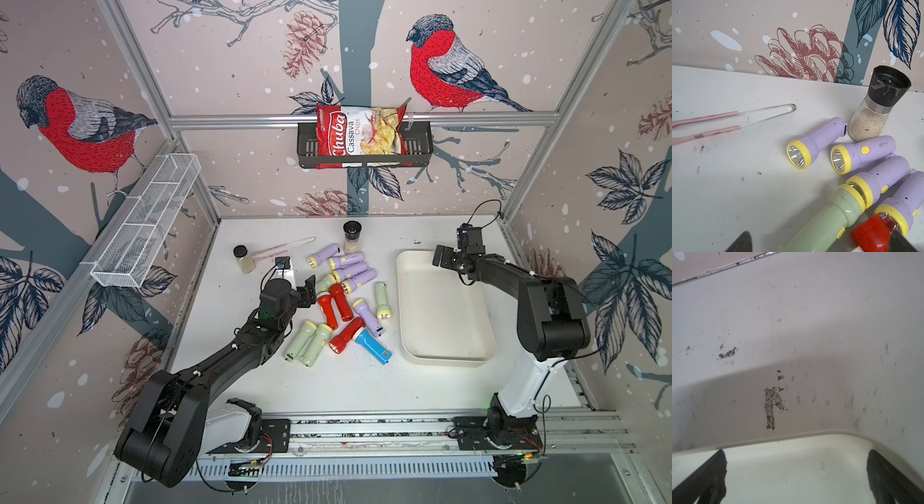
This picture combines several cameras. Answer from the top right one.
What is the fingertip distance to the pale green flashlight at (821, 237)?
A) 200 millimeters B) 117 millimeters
B) 117 millimeters
